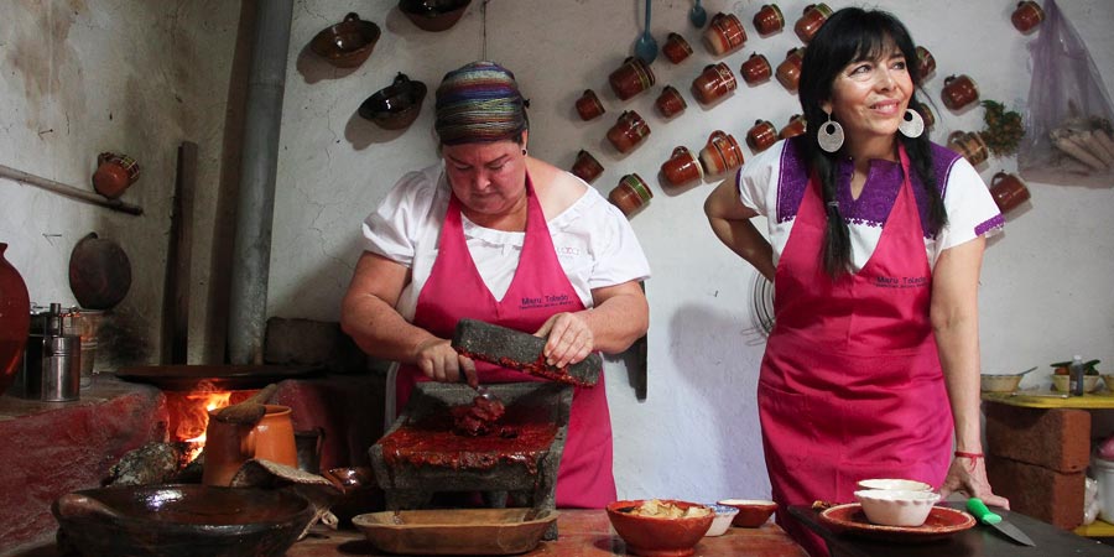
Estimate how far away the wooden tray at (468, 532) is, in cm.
166.0
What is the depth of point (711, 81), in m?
3.969
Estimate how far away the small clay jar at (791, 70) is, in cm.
401.6
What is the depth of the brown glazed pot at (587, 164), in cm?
395.7
